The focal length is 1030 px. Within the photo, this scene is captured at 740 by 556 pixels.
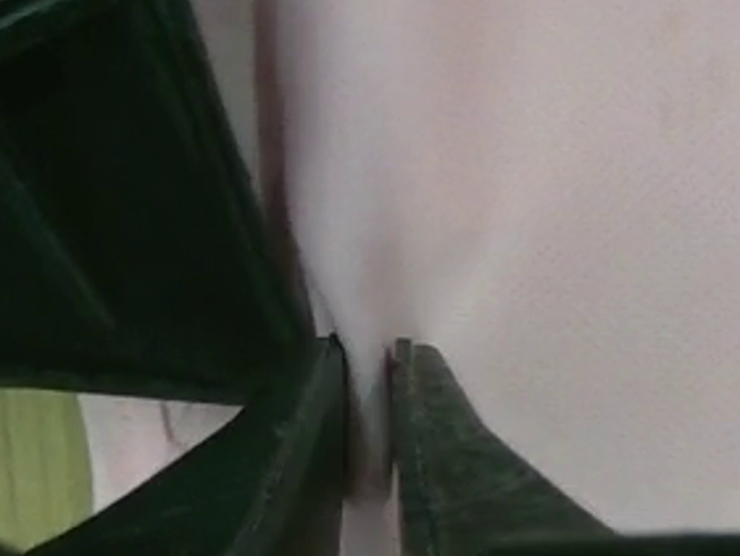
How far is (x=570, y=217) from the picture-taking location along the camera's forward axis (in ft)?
0.54

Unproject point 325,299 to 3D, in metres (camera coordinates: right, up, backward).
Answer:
(-0.007, -0.003, -0.158)

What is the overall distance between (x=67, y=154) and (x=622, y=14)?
0.09 metres

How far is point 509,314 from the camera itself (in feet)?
0.54

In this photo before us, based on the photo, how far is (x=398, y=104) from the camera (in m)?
0.16

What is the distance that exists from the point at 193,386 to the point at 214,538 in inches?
2.65

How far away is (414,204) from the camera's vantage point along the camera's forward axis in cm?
16.0

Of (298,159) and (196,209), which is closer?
(196,209)

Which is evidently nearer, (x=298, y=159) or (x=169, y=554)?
(x=169, y=554)

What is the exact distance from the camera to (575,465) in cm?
17.0

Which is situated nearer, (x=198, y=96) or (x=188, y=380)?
(x=198, y=96)

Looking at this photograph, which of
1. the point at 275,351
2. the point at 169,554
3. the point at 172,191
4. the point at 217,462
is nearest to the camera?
the point at 169,554

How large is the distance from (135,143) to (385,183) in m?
0.05

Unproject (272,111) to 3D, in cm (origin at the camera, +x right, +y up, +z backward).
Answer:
(-1.5, 2.6, -15.9)

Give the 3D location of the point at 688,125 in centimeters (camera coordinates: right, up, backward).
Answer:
(5.0, 2.4, -16.0)

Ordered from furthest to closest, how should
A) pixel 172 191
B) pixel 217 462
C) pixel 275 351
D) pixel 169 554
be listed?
pixel 275 351
pixel 172 191
pixel 217 462
pixel 169 554

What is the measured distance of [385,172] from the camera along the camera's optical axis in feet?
0.52

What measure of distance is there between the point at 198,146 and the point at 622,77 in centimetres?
7.2

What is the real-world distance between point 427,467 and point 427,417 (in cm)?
1.4

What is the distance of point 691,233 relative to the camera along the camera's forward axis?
0.533ft

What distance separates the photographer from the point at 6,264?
121mm

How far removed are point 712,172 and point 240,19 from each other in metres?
0.08

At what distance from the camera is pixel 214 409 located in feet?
0.56
